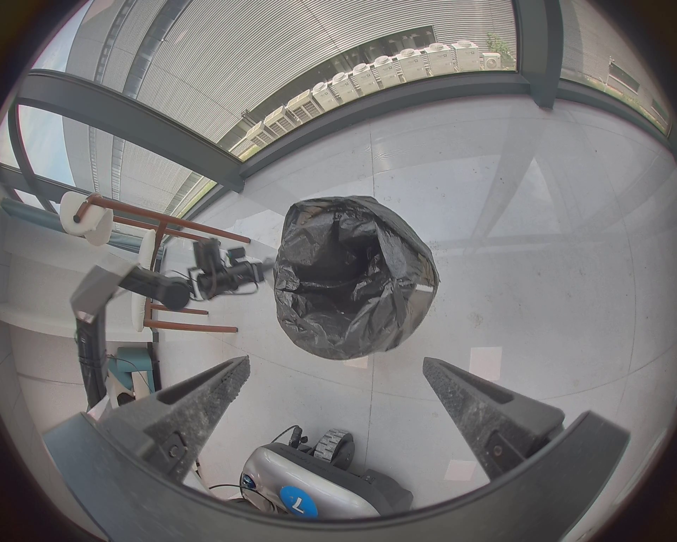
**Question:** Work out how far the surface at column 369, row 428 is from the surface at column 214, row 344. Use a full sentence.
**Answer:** The estimated distance from the surface at column 214, row 344 to the surface at column 369, row 428 is 0.909 m.

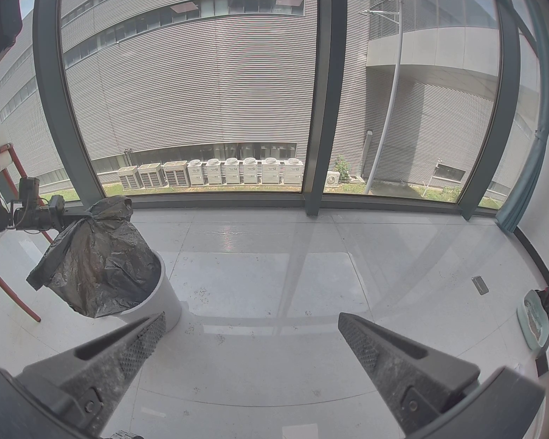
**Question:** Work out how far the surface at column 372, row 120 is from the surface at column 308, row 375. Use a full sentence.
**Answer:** The estimated distance from the surface at column 308, row 375 to the surface at column 372, row 120 is 1.166 m.

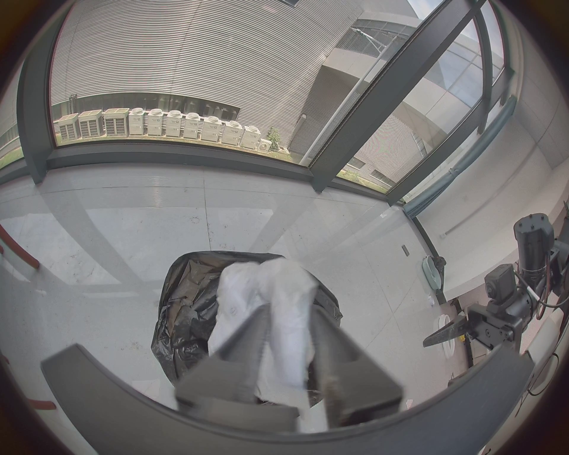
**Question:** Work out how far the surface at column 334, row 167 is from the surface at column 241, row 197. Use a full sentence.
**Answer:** The estimated distance from the surface at column 241, row 197 to the surface at column 334, row 167 is 0.544 m.

